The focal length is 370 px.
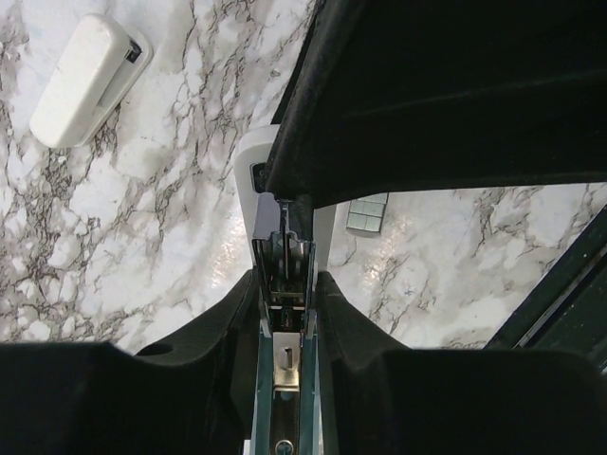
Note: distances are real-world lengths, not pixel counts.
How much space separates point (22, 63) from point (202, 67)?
0.146 meters

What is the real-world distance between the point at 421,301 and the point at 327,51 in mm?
292

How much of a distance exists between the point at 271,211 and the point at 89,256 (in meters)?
0.302

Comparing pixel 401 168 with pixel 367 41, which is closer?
pixel 367 41

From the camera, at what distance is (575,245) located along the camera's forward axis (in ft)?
0.986

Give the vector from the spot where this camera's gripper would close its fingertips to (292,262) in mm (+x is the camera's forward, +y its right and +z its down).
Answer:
(-40, 2, -10)

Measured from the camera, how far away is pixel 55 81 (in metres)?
0.251

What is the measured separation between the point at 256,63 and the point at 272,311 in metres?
0.219

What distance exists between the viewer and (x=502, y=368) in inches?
1.28

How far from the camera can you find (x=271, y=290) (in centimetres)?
12.0

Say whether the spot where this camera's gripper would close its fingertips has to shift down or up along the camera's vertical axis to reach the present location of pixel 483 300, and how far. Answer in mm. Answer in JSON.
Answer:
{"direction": "down", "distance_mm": 41}

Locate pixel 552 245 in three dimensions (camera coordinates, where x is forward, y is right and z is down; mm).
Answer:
(302, 202, 11)

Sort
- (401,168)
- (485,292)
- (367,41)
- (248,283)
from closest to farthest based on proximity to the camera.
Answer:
1. (367,41)
2. (401,168)
3. (248,283)
4. (485,292)

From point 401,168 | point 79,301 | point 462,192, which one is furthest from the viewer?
point 79,301

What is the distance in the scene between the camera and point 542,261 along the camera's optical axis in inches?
12.03

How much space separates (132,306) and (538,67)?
0.359m

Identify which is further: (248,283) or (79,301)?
(79,301)

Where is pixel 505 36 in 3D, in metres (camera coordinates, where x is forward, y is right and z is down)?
(0.057, 0.031, -0.031)

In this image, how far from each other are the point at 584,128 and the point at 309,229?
0.200ft

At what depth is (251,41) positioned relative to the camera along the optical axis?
0.277 m

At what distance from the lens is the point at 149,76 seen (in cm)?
28.8

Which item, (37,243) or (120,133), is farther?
(37,243)

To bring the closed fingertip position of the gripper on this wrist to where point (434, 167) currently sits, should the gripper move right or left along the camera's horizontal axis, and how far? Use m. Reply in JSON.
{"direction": "right", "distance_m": 0.035}

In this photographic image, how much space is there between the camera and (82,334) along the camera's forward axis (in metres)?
0.354

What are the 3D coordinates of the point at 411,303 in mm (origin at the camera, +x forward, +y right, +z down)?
(323, 92, 63)

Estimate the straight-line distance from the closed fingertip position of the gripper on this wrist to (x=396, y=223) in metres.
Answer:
0.178

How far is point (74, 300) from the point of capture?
34.5cm
